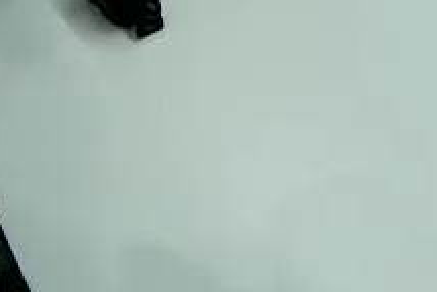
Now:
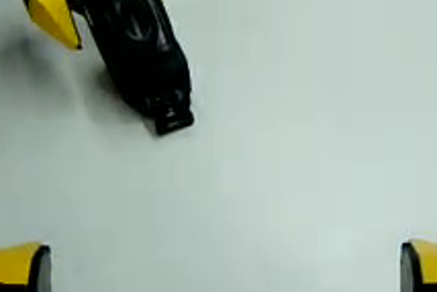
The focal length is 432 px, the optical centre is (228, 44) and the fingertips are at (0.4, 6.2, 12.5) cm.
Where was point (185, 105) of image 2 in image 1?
[156, 14]
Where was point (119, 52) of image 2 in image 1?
out of view
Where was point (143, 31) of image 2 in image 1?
out of view
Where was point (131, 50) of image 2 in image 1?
out of view
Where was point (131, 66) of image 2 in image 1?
out of view
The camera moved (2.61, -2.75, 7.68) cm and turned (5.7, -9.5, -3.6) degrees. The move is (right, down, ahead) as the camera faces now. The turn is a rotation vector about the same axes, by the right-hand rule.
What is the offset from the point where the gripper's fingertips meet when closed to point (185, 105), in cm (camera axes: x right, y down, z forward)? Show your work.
In image 1: (156, 14)
Lens distortion: small
Corrected for the turn = (156, 14) rotated by (-5.7, 9.5, 3.6) degrees = (229, 55)
Disparity in y = 55 - 105 = -50 px
Pixels from centre = 55 - 44 = 11 px
Depth = (focal length * move down - pixels from centre * move ahead) / disparity = (432 * (-2.75) - 11 * 7.68) / (-50) = (-1188 - 84.48) / (-50) = -1272.48 / (-50) = 25.4 cm
Right of the camera = (x - centre x) * depth / focal length = (185 - 228) * 25.4 / 432 = -2.5 cm
Down from the camera = (y - centre y) * depth / focal length = (105 - 44) * 25.4 / 432 = 3.6 cm
From the fingertips = (right, down, depth) - fingertips = (-2.5, 3.6, 25.4) - (0.4, 6.2, 12.5) = (-2.9, -2.6, 12.9) cm
Would closing now pinch that exact spot? no
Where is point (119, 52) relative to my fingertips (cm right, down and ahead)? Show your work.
In image 1: out of view, so can't triangulate
Depth by eye ≈ 25.2 cm
Right of the camera ≈ -6.5 cm
Down from the camera ≈ 0.4 cm
From the fingertips = (right, down, depth) - fingertips = (-6.5, 0.4, 25.2) - (0.4, 6.2, 12.5) = (-6.9, -5.8, 12.7) cm
Would closing now pinch that exact spot? no
